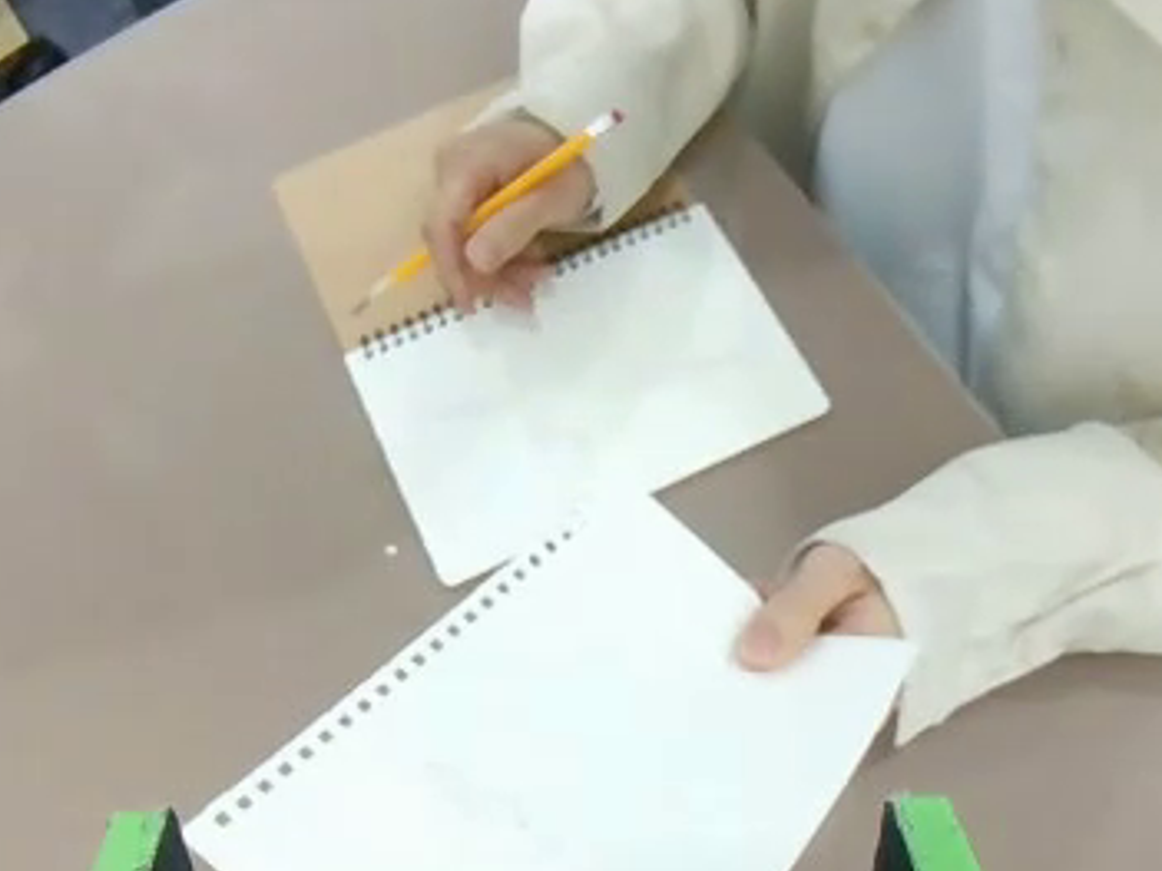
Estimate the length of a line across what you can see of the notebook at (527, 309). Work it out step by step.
True span ≈ 20.6 cm
Opposite edges: (360, 387), (714, 222)
Apparent span = sqrt((714 - 360)^2 + (387 - 222)^2) = 391 px
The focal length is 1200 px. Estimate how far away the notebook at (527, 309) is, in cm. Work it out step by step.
Distance from the camera = focal length * true span / apparent span = 1200 * 20.6 / 391 = 63.2 cm
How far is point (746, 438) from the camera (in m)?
0.582
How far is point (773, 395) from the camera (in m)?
0.590
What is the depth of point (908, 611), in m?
0.435
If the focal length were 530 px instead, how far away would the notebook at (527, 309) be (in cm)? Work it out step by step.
Distance from the camera = focal length * true span / apparent span = 530 * 20.6 / 391 = 27.9 cm
